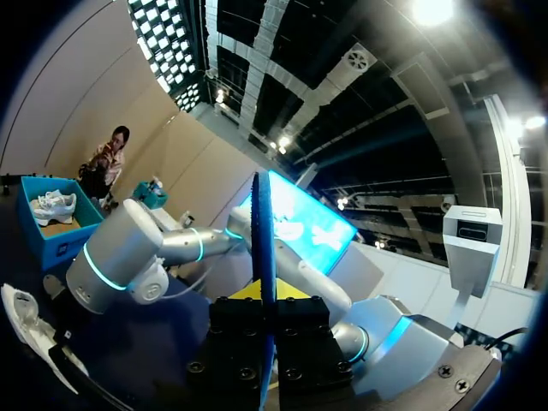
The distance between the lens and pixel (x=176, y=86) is 5.3 m.
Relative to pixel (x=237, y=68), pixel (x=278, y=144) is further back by 2.6 m.
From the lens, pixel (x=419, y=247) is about 5.9 m away.
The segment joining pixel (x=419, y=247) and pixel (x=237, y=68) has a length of 10.2 m.
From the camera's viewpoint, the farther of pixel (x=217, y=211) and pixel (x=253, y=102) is pixel (x=253, y=102).
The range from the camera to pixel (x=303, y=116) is 5.2 m.
